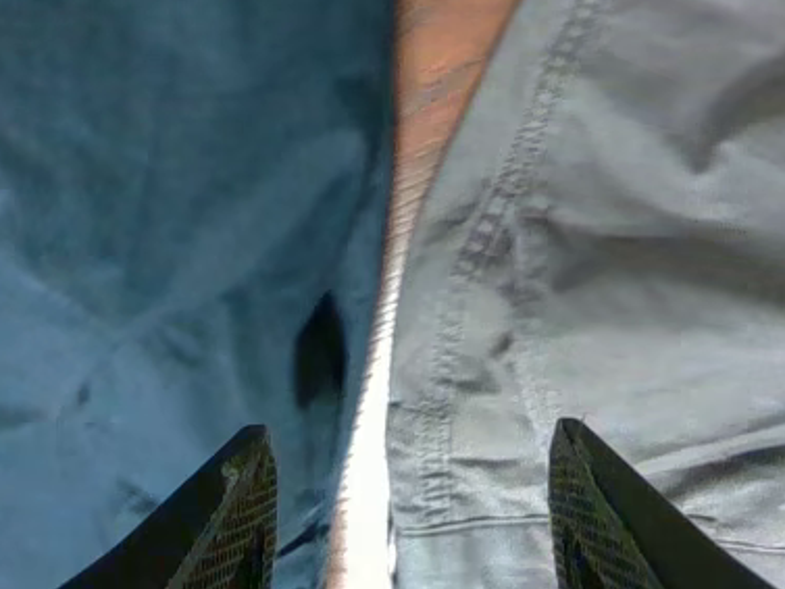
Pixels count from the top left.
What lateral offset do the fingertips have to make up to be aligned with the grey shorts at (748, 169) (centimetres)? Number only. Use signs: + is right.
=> 11.7
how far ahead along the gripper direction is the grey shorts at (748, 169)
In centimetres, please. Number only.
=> 14.9
